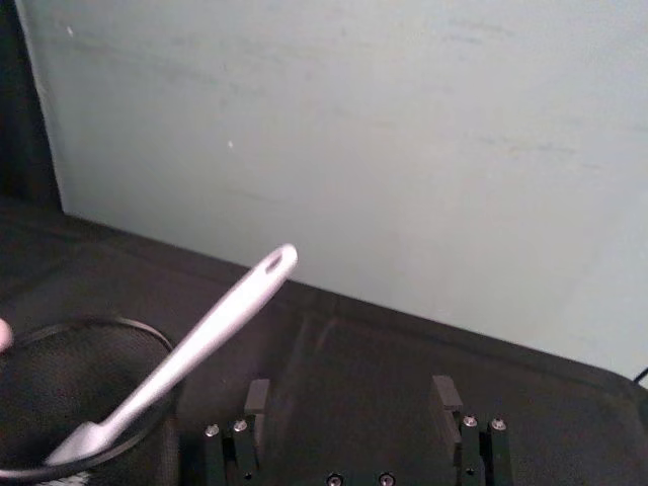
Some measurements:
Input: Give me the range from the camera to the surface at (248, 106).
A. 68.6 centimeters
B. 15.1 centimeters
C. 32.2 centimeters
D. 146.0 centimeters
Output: A.
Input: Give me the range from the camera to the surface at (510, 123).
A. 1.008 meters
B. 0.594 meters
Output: B.
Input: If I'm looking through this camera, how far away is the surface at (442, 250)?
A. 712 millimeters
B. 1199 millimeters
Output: A.
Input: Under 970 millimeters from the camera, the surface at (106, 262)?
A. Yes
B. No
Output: A.
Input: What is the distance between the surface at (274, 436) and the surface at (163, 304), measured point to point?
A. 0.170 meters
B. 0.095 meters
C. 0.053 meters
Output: A.
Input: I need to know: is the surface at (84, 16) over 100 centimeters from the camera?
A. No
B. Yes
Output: A.
